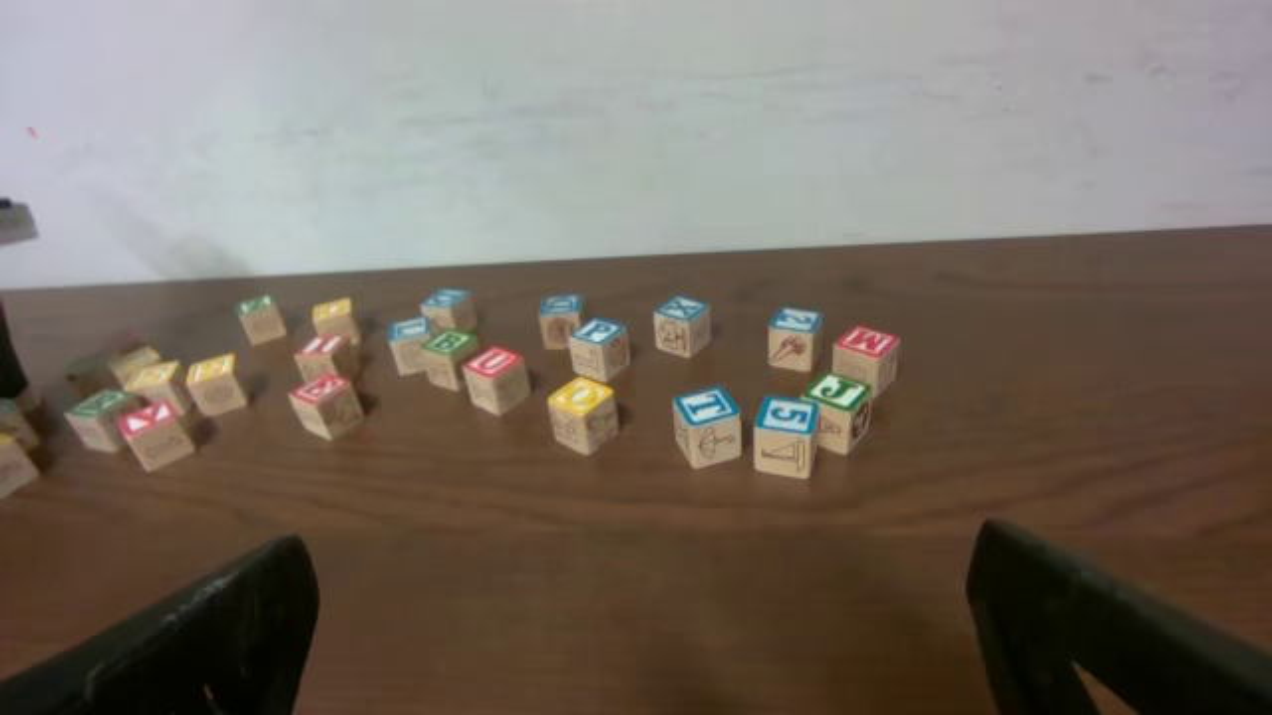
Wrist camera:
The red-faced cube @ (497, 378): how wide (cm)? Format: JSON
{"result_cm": 3.9}

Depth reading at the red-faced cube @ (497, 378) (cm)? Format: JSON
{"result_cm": 41.2}

